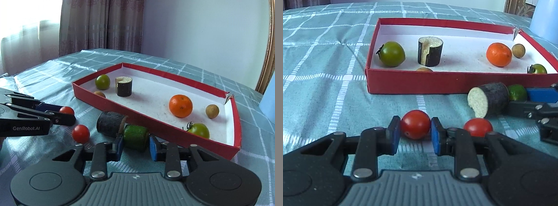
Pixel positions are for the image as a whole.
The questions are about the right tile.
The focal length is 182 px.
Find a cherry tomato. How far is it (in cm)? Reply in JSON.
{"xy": [415, 124], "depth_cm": 14.3}
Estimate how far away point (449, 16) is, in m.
0.512
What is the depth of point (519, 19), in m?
0.674
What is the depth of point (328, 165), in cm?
6.0
